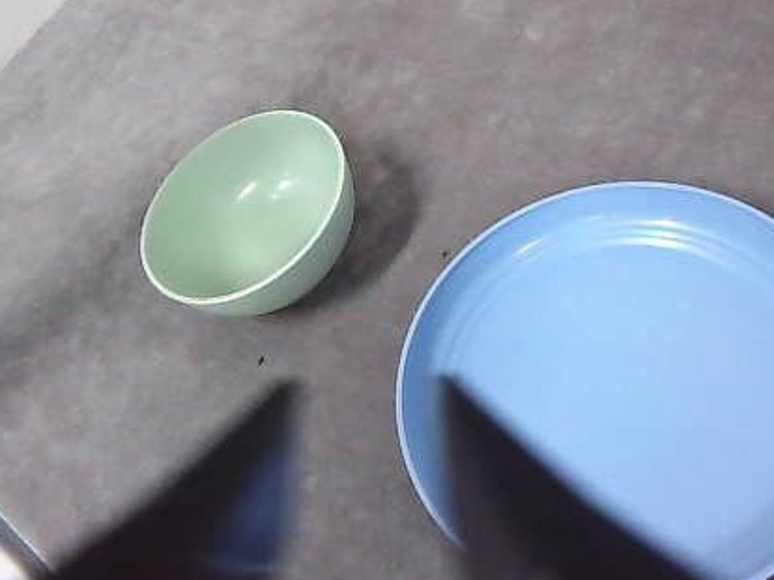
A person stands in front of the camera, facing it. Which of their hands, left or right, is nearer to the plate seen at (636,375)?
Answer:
Left
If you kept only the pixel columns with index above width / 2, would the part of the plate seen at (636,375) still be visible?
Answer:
Yes
